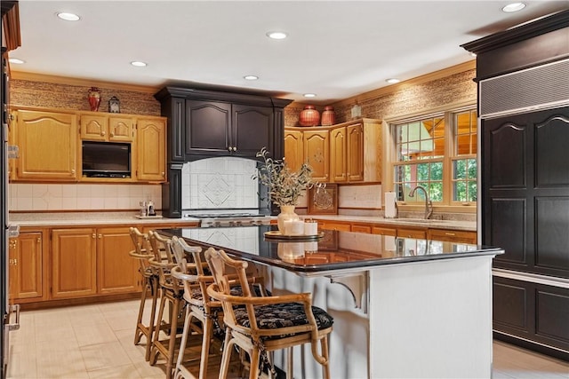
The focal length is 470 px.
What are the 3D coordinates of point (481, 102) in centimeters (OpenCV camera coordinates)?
(162, -72, 388)

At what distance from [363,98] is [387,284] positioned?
15.2 feet

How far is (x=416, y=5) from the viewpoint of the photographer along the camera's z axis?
336cm

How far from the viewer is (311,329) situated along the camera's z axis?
2.05 m

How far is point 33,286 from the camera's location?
15.7ft

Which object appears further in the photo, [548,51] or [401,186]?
[401,186]

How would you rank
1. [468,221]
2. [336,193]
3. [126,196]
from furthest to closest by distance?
[336,193] > [126,196] > [468,221]

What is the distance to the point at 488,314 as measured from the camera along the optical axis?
2521 millimetres

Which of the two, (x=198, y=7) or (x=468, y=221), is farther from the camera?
(x=468, y=221)

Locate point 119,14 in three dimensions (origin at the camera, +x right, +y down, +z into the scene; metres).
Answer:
(-1.23, -1.30, 3.50)

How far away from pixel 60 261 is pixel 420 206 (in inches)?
160

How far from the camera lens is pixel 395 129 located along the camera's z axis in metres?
6.14

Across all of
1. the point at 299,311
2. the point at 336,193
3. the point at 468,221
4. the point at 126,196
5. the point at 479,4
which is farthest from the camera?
the point at 336,193

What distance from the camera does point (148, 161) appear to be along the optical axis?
223 inches

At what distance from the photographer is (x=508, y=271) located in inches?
144

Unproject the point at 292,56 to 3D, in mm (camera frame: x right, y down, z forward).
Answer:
(74, -1303, 4602)

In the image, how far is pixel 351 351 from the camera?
7.64 ft

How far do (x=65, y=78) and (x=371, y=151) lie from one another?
3.80 m

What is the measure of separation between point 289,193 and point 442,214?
109 inches

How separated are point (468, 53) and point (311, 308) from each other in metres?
3.45

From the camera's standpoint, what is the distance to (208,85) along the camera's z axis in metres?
5.81

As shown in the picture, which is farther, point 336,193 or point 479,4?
point 336,193

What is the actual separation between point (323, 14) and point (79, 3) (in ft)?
5.70
